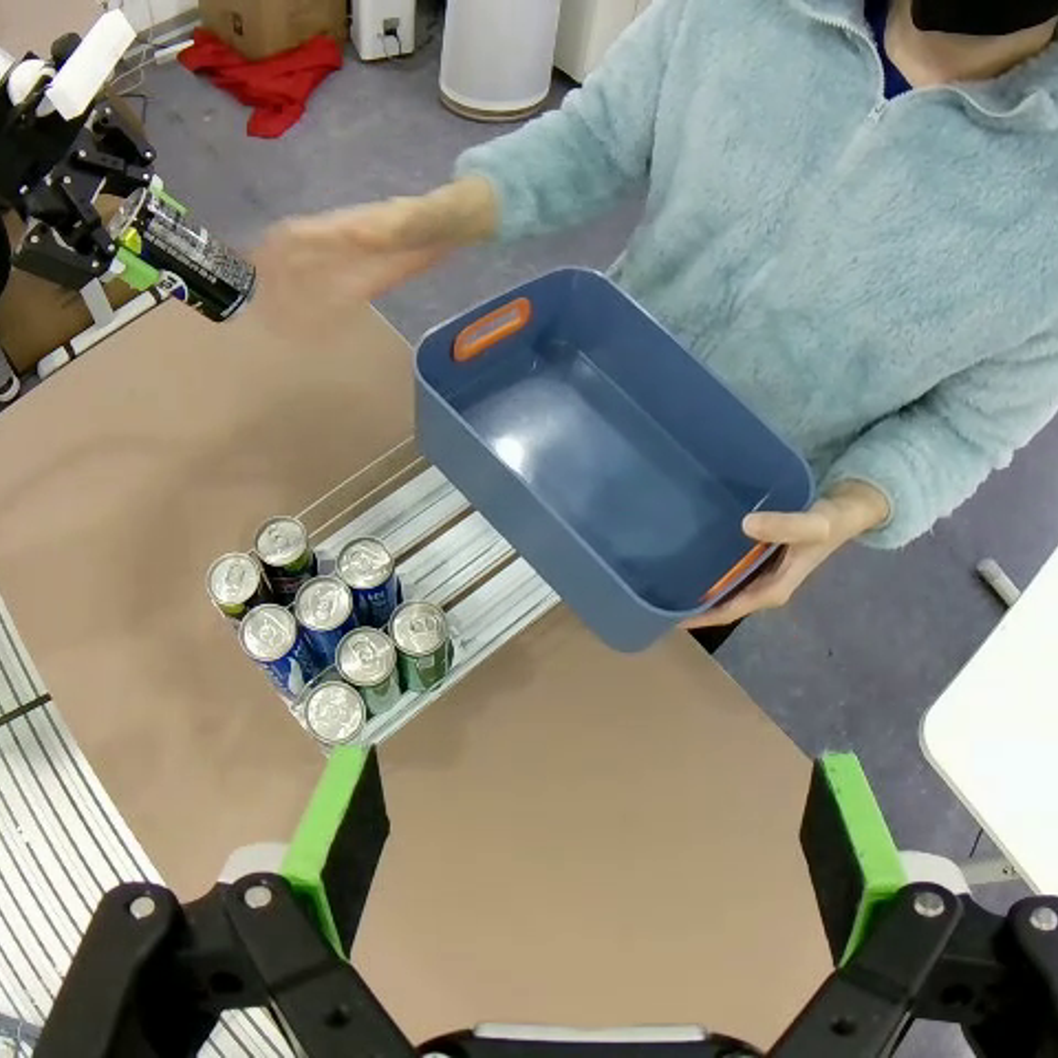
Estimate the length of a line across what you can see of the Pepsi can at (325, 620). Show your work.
True span ≈ 4.9 cm
Edge pixels: (301, 631), (352, 609)
Span in pixels = √((352 − 301)² + (631 − 609)²) = 56 px
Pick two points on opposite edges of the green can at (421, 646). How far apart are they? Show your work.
True span ≈ 4.8 cm
Edge pixels: (397, 652), (450, 639)
Span in pixels = √((450 − 397)² + (652 − 639)²) = 55 px
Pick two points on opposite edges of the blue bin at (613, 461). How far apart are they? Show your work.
True span ≈ 29.3 cm
Edge pixels: (474, 311), (736, 585)
Span in pixels = √((736 − 474)² + (585 − 311)²) = 379 px
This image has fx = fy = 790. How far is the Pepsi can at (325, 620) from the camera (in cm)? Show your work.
Depth = focal length × true span ÷ span in pixels = 790 × 4.9 ÷ 56 = 69.1 cm
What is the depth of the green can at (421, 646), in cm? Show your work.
Depth = focal length × true span ÷ span in pixels = 790 × 4.8 ÷ 55 = 68.9 cm
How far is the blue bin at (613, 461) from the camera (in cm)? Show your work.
Depth = focal length × true span ÷ span in pixels = 790 × 29.3 ÷ 379 = 61.1 cm
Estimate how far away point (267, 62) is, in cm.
243.9
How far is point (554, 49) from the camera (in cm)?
251.1
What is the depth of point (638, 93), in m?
0.66
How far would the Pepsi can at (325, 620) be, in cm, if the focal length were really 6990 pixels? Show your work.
Depth = focal length × true span ÷ span in pixels = 6990 × 4.9 ÷ 56 = 611.6 cm
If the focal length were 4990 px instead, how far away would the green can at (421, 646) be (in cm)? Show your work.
Depth = focal length × true span ÷ span in pixels = 4990 × 4.8 ÷ 55 = 435.5 cm
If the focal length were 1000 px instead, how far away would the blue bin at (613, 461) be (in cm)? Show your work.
Depth = focal length × true span ÷ span in pixels = 1000 × 29.3 ÷ 379 = 77.3 cm
